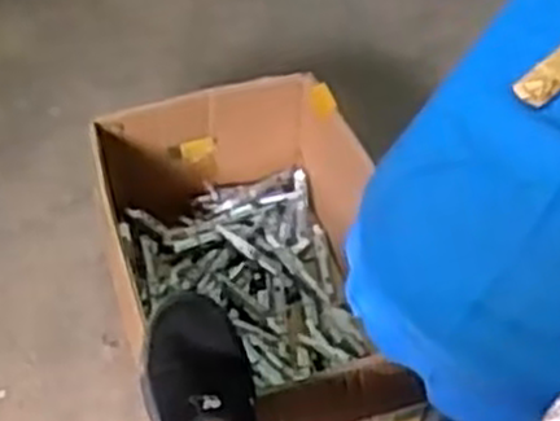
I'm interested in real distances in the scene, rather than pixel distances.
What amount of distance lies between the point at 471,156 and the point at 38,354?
31.16 inches

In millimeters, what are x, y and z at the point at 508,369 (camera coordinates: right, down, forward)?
(109, 76, 464)

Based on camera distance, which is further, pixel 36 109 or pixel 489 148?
pixel 36 109

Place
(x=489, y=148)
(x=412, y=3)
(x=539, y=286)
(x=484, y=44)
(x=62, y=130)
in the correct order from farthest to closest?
(x=412, y=3) > (x=62, y=130) > (x=484, y=44) > (x=489, y=148) > (x=539, y=286)

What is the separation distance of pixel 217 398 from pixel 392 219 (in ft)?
1.248

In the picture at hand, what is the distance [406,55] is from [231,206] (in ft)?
1.575

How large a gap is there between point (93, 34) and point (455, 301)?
1188 mm

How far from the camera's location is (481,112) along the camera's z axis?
1.852 ft

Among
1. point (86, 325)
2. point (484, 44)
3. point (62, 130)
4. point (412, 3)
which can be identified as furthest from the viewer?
point (412, 3)

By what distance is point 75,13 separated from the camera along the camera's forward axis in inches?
62.59

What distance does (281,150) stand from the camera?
51.96 inches

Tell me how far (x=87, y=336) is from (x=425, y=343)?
80.6 centimetres

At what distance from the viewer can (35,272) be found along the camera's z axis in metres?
1.254

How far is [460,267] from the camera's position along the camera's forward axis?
0.491 metres

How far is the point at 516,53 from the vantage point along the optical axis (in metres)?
0.604

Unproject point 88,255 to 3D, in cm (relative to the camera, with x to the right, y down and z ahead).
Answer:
(-25.2, 6.0, 128.1)

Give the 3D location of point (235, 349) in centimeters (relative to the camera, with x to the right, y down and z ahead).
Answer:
(-4.1, 12.6, 88.1)

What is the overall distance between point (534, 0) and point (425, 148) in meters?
0.166

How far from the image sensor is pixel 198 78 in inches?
60.02

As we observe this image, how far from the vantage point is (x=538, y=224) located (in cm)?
51.1

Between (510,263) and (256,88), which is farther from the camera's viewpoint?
(256,88)

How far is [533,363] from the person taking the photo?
1.515 ft

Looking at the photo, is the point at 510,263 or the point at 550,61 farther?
the point at 550,61
